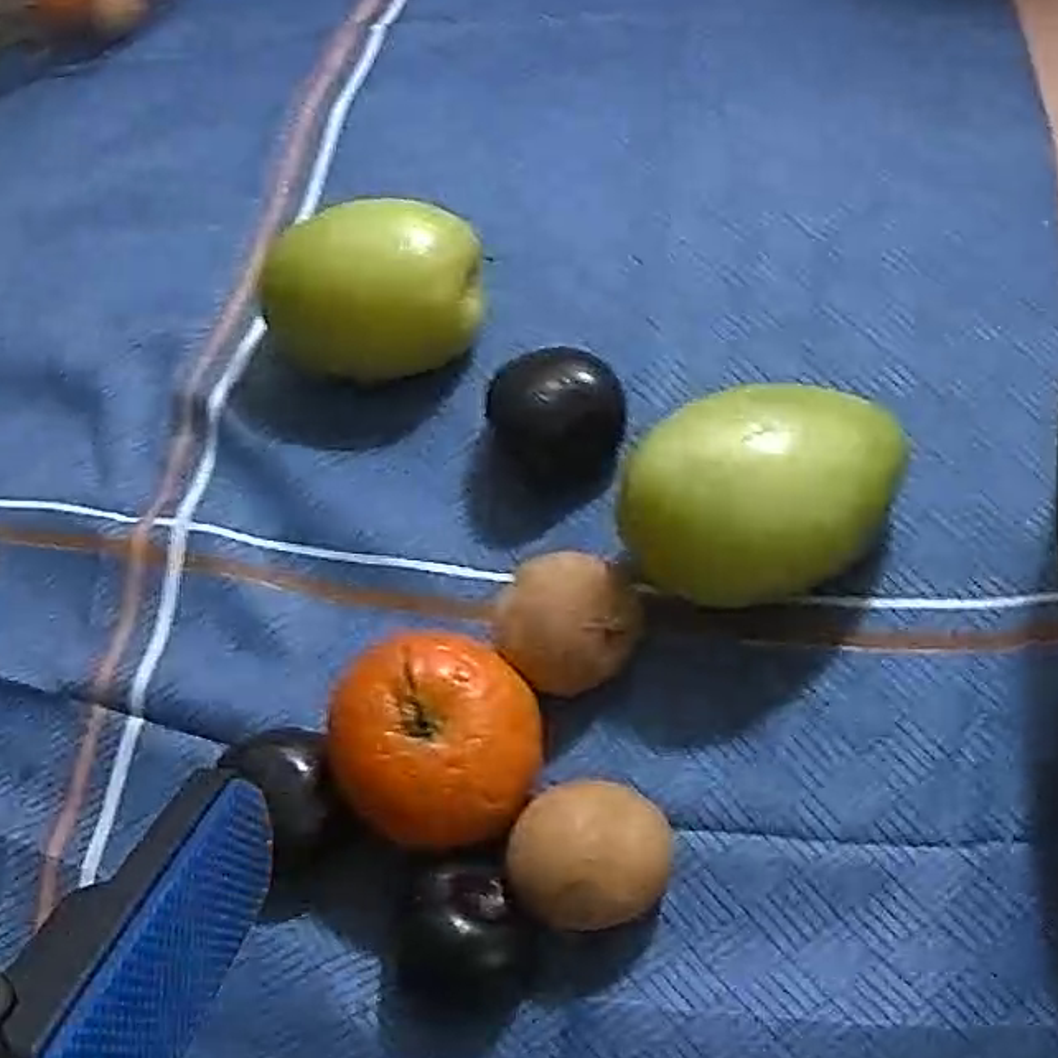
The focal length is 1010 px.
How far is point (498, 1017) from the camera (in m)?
0.151
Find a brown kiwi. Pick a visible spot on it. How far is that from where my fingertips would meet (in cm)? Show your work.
Where the fingertips would meet: at (675, 774), depth ~ 12.9 cm
Brown kiwi: at (569, 622), depth ~ 16.8 cm
Ahead = object depth - fingertip depth = 16.8 - 12.9 = 3.9 cm
Right of the fingertips ~ -1.8 cm
Down from the fingertips ~ -1.5 cm
Total distance = sqrt(ahead**2 + right**2 + down**2) = sqrt(3.9**2 + (-1.8)**2 + (-1.5)**2) = 4.5 cm
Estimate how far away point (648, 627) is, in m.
0.185
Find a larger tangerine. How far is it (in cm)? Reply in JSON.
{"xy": [434, 742], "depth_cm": 15.1}
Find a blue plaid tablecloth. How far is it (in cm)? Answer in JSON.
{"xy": [755, 74], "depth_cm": 25.4}
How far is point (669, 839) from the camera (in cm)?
15.4
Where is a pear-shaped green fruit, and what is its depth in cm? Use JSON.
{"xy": [758, 490], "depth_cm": 16.3}
